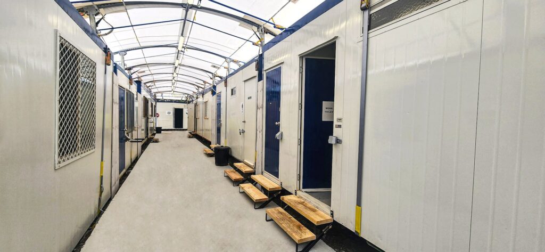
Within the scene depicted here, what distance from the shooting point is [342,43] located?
8.38 ft

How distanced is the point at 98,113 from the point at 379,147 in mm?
3495

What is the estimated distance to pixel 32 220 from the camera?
1608 millimetres

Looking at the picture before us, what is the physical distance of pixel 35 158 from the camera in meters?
1.65

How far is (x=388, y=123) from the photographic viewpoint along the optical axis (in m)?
2.03

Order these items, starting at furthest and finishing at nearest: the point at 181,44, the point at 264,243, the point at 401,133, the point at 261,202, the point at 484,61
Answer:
the point at 181,44 > the point at 261,202 > the point at 264,243 > the point at 401,133 > the point at 484,61

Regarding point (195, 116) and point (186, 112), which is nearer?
point (195, 116)

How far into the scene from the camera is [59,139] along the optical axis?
6.60 ft

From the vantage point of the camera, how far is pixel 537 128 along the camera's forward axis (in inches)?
48.1

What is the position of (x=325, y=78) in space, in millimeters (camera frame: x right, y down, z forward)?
(827, -732, 3508)

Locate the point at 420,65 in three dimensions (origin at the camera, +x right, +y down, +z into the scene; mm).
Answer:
(1165, -474, 1789)

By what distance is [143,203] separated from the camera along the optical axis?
3672mm

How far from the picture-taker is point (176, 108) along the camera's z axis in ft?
67.2

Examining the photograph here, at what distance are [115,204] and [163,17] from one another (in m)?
3.89

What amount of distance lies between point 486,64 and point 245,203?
133 inches

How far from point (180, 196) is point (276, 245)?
2.22 metres

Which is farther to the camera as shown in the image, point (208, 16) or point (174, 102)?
point (174, 102)

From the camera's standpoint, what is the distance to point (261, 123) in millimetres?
4758

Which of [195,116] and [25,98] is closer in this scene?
[25,98]

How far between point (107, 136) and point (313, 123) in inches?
127

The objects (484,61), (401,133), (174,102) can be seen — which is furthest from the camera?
(174,102)

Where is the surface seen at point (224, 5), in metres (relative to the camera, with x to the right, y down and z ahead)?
(-0.94, -2.36, 4.46)

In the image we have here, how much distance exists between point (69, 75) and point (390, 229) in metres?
3.46
